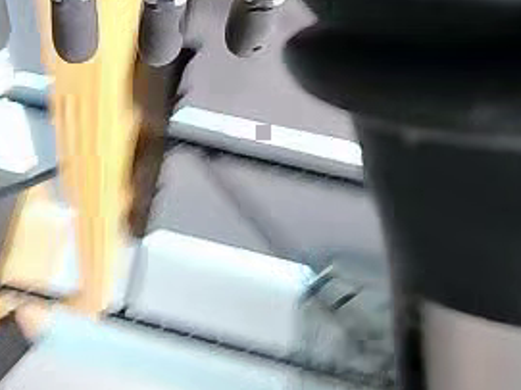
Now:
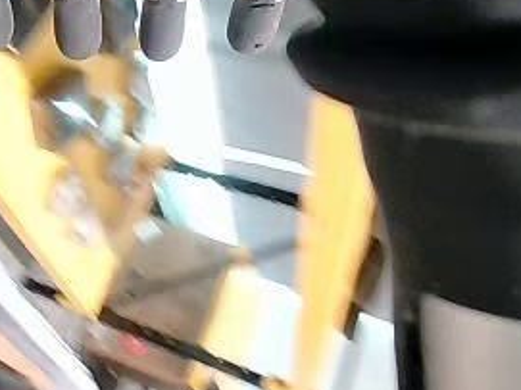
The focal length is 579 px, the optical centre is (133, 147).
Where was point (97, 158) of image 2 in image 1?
out of view
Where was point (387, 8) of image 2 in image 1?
on the gripper
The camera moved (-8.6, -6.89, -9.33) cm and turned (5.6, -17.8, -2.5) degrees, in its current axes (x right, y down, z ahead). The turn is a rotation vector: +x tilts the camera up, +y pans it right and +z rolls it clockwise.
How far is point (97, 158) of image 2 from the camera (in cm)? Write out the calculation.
In image 1: out of view, so can't triangulate
Depth ≈ 108.6 cm
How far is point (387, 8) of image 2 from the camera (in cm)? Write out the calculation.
In image 1: it moves with the camera, so can't triangulate
Depth ≈ 5.8 cm
